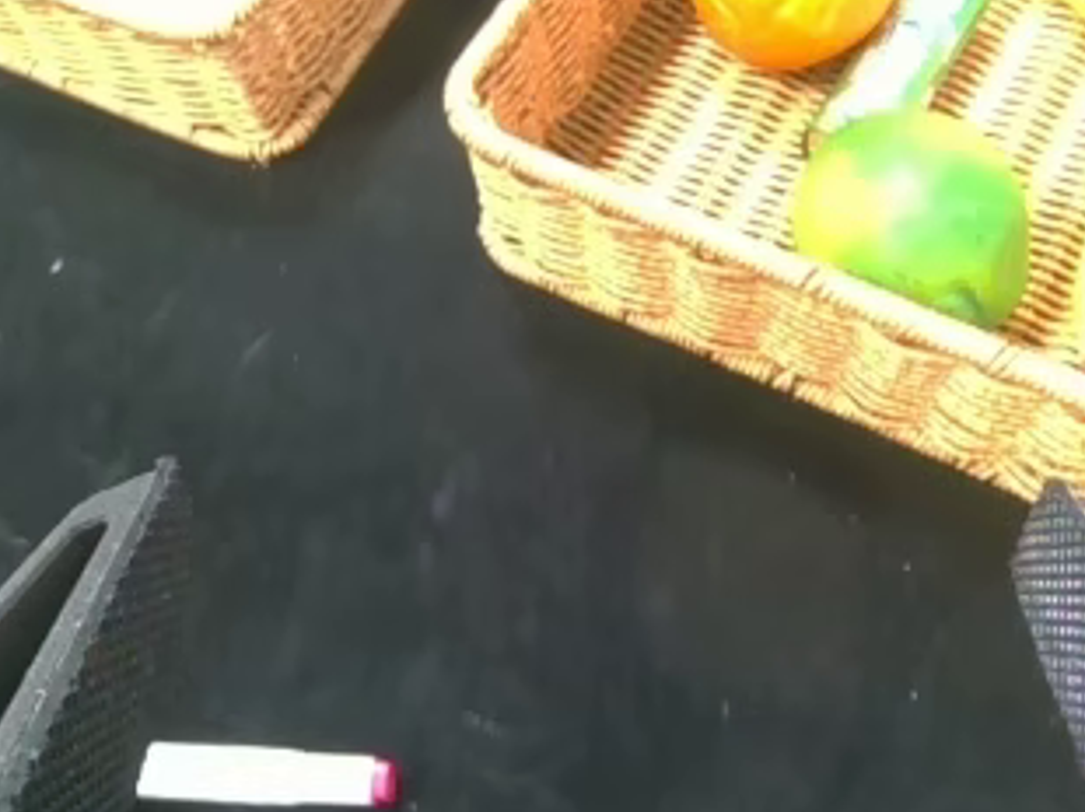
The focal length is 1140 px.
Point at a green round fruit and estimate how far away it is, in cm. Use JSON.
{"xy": [915, 218], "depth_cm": 31.4}
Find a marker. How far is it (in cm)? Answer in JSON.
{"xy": [190, 771], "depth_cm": 35.0}
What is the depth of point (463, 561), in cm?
37.1
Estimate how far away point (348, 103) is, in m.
0.447
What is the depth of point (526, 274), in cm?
40.1
